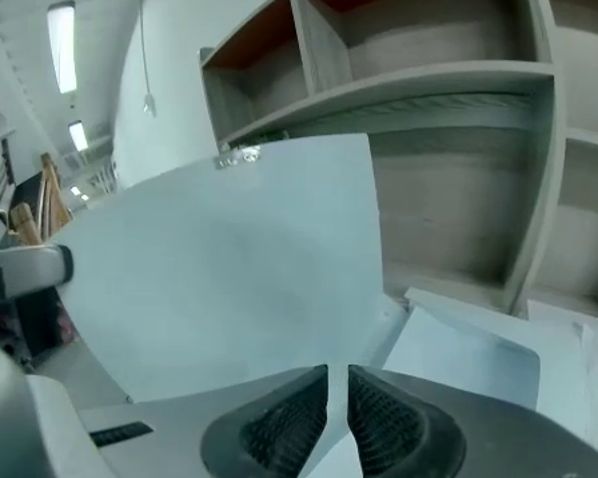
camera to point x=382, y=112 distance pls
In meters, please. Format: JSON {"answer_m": 0.323}
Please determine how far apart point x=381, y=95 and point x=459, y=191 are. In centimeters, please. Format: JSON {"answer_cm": 21.2}
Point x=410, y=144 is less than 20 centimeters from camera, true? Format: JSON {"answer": false}
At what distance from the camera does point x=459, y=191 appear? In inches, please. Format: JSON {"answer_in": 11.4}
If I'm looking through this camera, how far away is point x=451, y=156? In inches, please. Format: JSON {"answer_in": 11.0}
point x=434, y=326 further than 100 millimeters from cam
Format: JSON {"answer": true}
